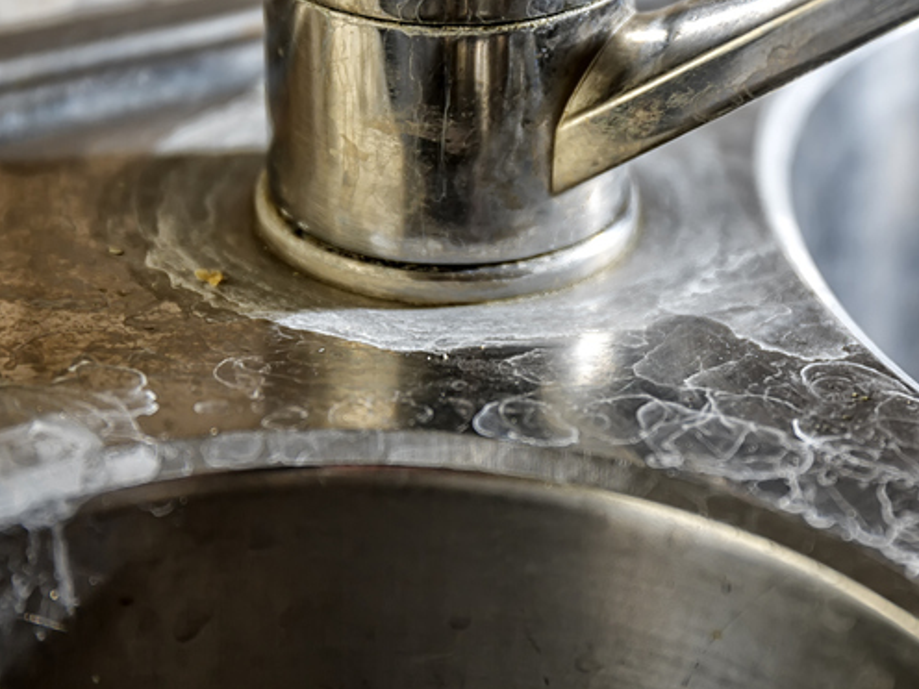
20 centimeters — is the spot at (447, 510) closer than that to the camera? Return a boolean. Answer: false
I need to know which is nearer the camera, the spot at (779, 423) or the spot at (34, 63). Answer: the spot at (779, 423)
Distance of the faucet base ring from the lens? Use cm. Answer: ~33.0 centimeters
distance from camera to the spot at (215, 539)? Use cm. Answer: ~30.5 centimeters
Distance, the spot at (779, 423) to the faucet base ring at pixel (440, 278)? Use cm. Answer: ~5.1 centimeters
